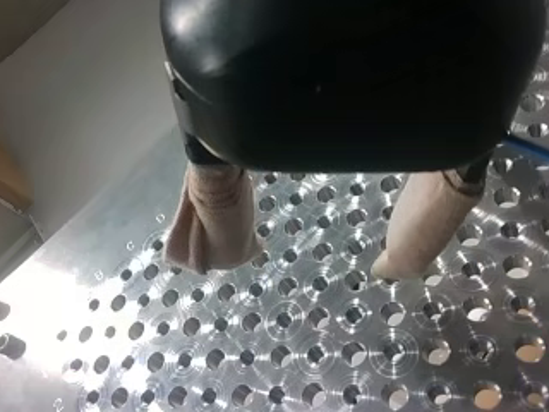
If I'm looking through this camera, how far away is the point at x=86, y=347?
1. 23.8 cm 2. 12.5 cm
1
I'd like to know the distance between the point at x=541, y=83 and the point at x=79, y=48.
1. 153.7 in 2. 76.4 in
2
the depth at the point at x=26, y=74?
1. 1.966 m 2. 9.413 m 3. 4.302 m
1
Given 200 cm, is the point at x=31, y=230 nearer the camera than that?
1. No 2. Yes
2
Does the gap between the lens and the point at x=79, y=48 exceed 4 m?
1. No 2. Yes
1
